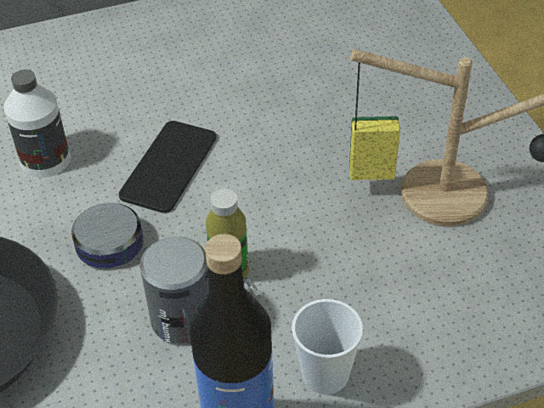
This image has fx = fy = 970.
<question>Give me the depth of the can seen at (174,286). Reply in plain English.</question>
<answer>The can seen at (174,286) is at a depth of 1030 mm.</answer>
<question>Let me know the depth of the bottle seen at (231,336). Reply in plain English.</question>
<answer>The bottle seen at (231,336) has a depth from the camera of 861 mm.</answer>
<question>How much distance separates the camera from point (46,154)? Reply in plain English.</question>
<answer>Point (46,154) appears at a camera distance of 1266 mm.</answer>
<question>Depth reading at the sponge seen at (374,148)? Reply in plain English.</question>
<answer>The distance from the camera to the sponge seen at (374,148) is 1189 mm.</answer>
